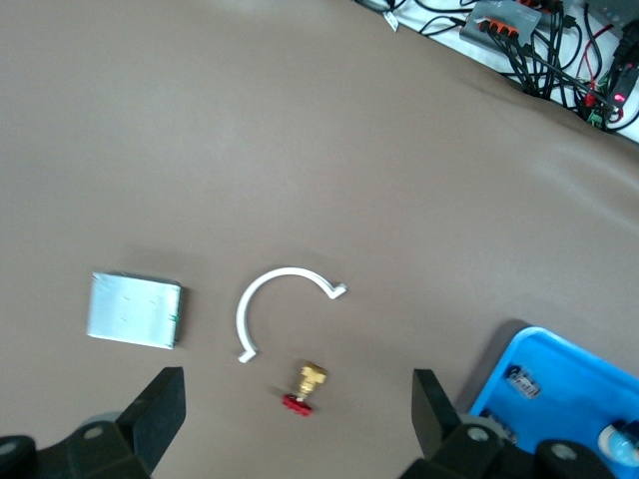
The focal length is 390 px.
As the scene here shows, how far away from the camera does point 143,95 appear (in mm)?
598

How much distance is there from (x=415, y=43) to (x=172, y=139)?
406 mm

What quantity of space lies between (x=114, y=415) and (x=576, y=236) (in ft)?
2.612

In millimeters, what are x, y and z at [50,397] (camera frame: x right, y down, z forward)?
(-444, 251, 625)

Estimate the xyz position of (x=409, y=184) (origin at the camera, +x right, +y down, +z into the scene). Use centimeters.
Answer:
(13.6, -9.3, 60.4)

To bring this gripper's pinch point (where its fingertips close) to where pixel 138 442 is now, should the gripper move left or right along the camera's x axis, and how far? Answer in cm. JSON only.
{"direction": "left", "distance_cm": 4.5}

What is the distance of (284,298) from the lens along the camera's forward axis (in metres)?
0.615

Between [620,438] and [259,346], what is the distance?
0.574 metres

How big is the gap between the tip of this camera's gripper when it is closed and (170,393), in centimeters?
5.3

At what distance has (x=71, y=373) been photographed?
623 mm

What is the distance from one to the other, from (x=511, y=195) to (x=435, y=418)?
1.867 feet

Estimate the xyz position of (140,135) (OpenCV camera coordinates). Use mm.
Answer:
(-285, -170, 602)

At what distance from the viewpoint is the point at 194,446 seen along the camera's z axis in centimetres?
62.9

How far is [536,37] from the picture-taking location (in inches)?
23.18

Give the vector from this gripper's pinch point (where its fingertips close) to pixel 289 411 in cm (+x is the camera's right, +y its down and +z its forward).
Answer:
(-4.4, 21.0, 46.1)

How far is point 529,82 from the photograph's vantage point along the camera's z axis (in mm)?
591

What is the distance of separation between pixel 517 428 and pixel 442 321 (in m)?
0.214

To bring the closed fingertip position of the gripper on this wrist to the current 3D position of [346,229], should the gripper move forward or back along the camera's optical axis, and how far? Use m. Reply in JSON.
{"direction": "forward", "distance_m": 0.445}

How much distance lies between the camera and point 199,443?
2.062 ft

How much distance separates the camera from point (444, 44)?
59.6cm

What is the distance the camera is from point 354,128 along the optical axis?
60.0 cm

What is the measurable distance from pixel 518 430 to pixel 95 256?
735 millimetres
